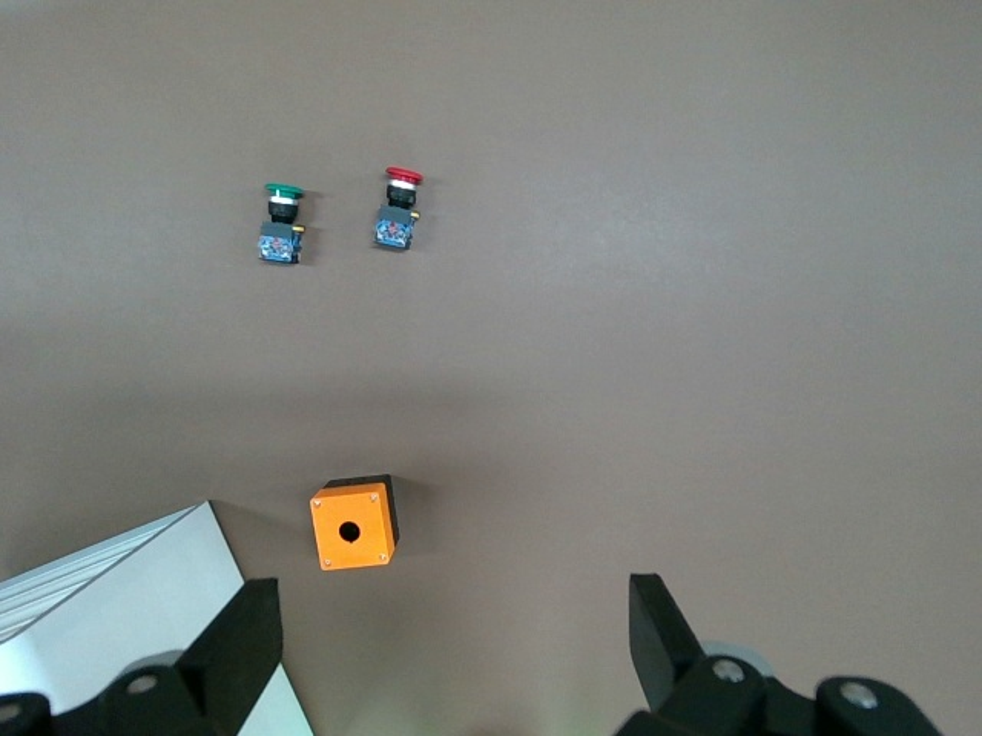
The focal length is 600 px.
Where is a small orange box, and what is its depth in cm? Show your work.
Location: (356, 528)
Edge pixels: (315, 528), (394, 518)
Span in the image = √((394 − 315)² + (528 − 518)²) = 80 px
Physical span ≈ 8.1 cm
Depth = focal length × physical span / span in the image = 600 × 8.1 / 80 = 60.8 cm
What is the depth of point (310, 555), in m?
0.677
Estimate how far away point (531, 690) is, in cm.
69.3
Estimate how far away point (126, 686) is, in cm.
10.3
